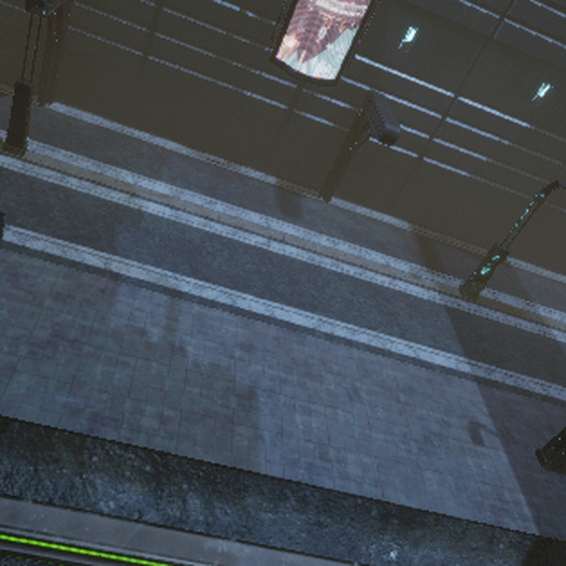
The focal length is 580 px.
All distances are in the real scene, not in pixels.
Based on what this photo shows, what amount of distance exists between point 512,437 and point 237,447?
889 cm

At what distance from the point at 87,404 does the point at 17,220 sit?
21.5 ft

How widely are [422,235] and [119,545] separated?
1901 centimetres

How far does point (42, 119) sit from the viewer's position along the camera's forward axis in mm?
20807

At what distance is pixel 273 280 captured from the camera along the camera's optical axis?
61.6 feet

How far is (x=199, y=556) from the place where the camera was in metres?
11.4

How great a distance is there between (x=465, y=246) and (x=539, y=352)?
261 inches

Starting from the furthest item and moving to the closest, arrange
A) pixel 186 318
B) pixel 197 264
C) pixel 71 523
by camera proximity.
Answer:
1. pixel 197 264
2. pixel 186 318
3. pixel 71 523

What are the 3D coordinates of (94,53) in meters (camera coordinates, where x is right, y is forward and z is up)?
(-7.15, 21.10, 8.73)

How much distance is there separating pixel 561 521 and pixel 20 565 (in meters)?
13.0

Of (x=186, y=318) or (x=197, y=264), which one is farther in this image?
(x=197, y=264)

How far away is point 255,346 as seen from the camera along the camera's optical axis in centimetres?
1602

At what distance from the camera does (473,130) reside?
77.9 ft

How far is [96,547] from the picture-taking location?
35.4ft

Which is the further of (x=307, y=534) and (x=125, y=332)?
(x=125, y=332)

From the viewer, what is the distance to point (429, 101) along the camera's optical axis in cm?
2288

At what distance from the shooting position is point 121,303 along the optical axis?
50.0ft

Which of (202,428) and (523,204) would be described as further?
(523,204)

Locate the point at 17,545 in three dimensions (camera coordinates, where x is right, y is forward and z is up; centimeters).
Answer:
(-490, 1074, -479)

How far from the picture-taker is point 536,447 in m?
17.5

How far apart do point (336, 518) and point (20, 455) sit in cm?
702

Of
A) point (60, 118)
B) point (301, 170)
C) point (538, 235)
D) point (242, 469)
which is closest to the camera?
point (242, 469)

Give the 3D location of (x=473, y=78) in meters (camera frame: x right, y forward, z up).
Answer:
(7.47, 22.59, 8.13)
